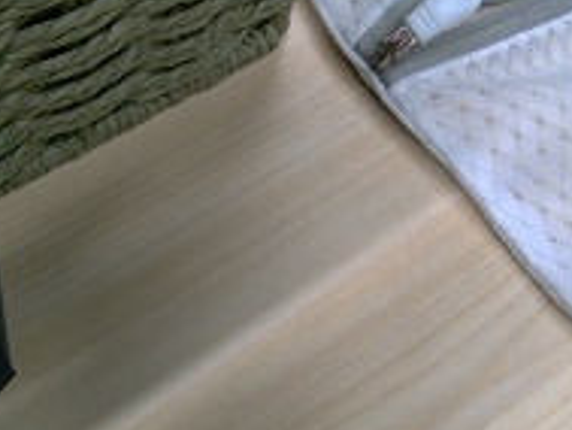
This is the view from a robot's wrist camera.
depth reading for the spot at [512, 207]	16.9 centimeters.
the spot at [183, 101] to the spot at [352, 52] straight line	4.6 centimeters.
the spot at [292, 219] depth	16.0 centimeters.
the spot at [146, 213] z distance from camera	15.4 centimeters.
